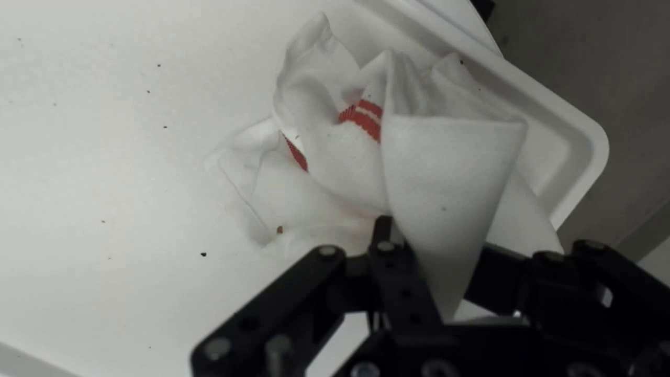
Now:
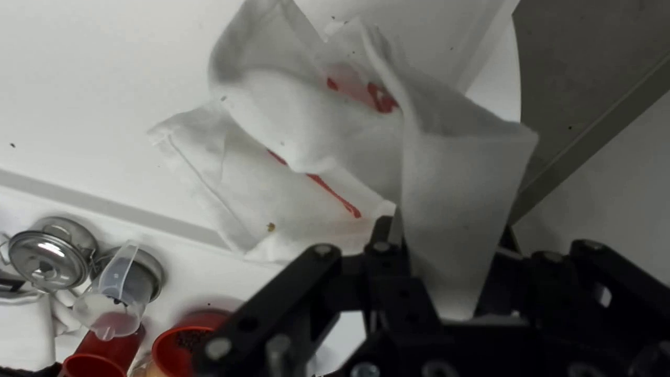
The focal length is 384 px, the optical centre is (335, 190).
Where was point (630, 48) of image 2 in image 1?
[586, 234]
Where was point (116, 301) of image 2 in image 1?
out of view
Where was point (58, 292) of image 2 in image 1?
out of view
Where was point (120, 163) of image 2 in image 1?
[62, 307]
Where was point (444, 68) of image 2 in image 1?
hidden
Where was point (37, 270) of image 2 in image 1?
out of view
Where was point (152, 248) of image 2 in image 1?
out of view
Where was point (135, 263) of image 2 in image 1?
out of view
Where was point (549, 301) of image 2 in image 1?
on the gripper
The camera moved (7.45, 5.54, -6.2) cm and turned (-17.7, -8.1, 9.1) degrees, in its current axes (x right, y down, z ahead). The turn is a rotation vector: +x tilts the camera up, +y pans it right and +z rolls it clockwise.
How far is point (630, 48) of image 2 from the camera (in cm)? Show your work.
Same point in image 1: (586, 234)
Lens distortion: small
Corrected for the turn = (586, 234) rotated by (17.7, 8.1, -9.1) degrees = (676, 61)
Parallax in x = 676 - 630 = 46 px
Pixels from centre = 676 - 335 = 341 px
Depth = (focal length * move right - pixels from centre * move ahead) / parallax = (384 * 7.45 - 341 * (-6.2)) / 46 = (2860.8 - (-2114.2)) / 46 = 4975 / 46 = 108.2 cm
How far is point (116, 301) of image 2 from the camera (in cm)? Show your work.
Same point in image 1: out of view, so can't triangulate
Depth by eye: about 47.6 cm
